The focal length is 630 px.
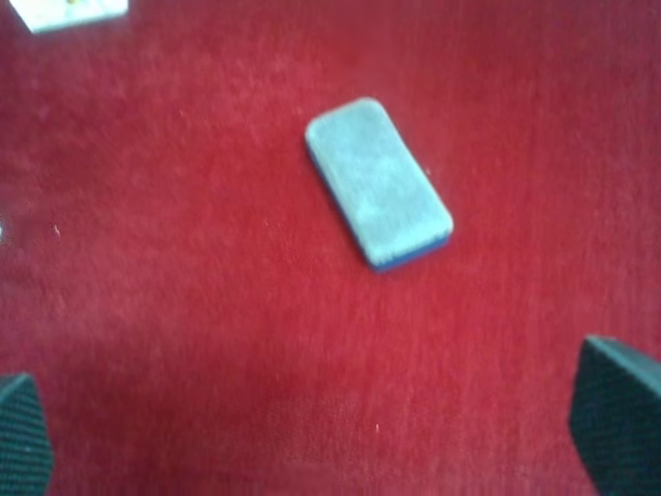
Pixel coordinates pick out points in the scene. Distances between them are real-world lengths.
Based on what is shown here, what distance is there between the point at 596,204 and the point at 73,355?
320mm

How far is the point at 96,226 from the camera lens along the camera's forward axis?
40.4cm

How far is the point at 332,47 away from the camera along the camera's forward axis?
0.459 metres

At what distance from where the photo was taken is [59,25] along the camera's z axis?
19.30 inches

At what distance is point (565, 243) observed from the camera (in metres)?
0.375

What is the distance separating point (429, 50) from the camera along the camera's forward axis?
1.481 ft

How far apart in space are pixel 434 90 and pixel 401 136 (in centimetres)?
4.5

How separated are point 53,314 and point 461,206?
0.833ft

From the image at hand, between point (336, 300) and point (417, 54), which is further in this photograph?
point (417, 54)

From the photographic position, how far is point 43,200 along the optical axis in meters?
0.416

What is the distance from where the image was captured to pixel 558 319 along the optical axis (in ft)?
1.163

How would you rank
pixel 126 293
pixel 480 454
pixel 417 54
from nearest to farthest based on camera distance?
pixel 480 454 → pixel 126 293 → pixel 417 54

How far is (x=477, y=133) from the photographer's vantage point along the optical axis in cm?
41.5

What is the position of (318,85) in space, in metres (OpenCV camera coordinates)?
(-0.013, -0.123, 0.444)

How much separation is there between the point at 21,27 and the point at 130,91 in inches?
4.74

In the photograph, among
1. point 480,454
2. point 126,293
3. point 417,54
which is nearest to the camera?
point 480,454

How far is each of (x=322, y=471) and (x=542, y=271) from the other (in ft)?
0.550

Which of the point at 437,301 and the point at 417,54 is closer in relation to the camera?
the point at 437,301

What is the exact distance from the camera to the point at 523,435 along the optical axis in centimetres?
33.0

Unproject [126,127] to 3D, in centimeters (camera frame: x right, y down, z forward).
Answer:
(-14.5, -9.1, 43.8)

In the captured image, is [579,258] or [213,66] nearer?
[579,258]

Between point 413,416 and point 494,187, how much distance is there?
152mm

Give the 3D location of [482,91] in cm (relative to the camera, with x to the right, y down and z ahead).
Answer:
(9.9, -11.4, 43.0)
